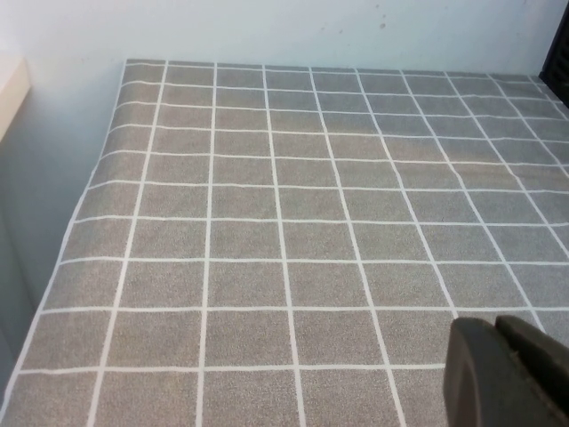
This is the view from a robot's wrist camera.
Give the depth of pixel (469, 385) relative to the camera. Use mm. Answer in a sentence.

The distance between the lens and pixel (469, 385) is 95 millimeters.

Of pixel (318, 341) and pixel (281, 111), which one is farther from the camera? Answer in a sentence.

Given pixel (281, 111) and pixel (318, 341), the farther one from the lens is pixel (281, 111).

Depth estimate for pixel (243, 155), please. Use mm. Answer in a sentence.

Pixel (243, 155) has a depth from the camera of 452 millimeters.

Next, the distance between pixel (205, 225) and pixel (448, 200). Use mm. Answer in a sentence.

Going straight from pixel (205, 225) to pixel (448, 200) covers 190 millimeters.

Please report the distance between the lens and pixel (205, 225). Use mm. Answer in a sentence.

The depth at pixel (205, 225) is 379 millimeters.

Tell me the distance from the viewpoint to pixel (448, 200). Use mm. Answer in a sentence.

Along the camera's viewing axis, pixel (448, 200) is 422 millimeters out.

